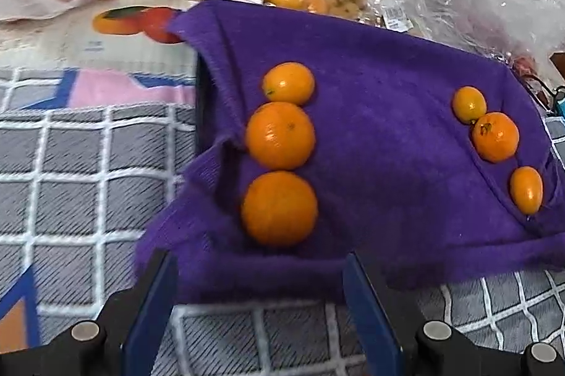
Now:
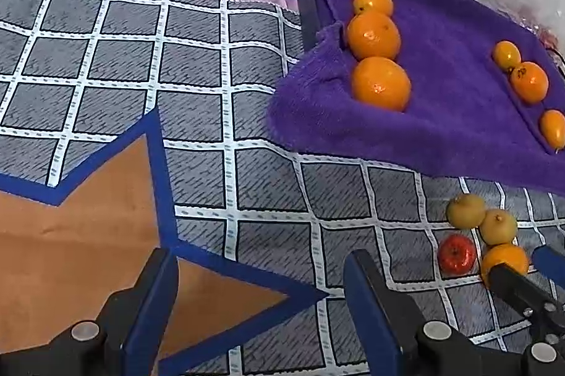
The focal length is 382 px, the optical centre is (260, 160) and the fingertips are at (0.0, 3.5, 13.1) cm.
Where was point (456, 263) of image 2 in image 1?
out of view
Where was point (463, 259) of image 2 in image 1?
out of view
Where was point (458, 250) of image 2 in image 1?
out of view
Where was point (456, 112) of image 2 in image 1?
[394, 204]
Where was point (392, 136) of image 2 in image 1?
[281, 284]
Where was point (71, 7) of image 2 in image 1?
out of view
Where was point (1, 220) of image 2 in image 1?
out of view
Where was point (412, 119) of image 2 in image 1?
[303, 263]
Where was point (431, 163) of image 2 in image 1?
[343, 294]
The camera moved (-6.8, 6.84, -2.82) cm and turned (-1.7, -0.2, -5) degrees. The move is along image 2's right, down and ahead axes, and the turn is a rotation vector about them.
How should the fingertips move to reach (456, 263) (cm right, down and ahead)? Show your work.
Match in image 1: out of view, so can't triangulate
Depth ≈ 18.9 cm
Right of the camera ≈ 11.0 cm
Down from the camera ≈ 5.8 cm
Offset = (right, down, depth) - fingertips = (11.0, 5.8, 18.9) - (0.0, 3.5, 13.1) = (11.0, 2.3, 5.8) cm
Between the fingers? no
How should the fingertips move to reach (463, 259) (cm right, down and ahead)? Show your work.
Match in image 1: out of view, so can't triangulate
Depth ≈ 18.8 cm
Right of the camera ≈ 11.5 cm
Down from the camera ≈ 5.6 cm
Offset = (right, down, depth) - fingertips = (11.5, 5.6, 18.8) - (0.0, 3.5, 13.1) = (11.5, 2.1, 5.7) cm
Between the fingers? no
